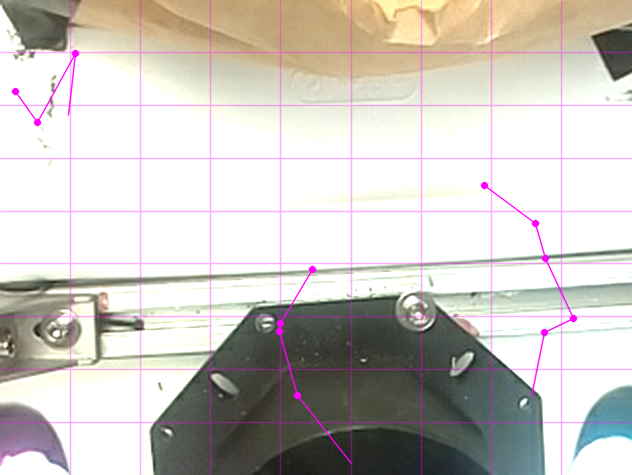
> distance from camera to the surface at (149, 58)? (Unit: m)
0.284 m
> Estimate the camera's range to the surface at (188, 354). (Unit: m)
0.294 m
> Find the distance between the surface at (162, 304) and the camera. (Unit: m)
0.288 m
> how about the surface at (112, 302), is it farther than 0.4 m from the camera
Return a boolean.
false
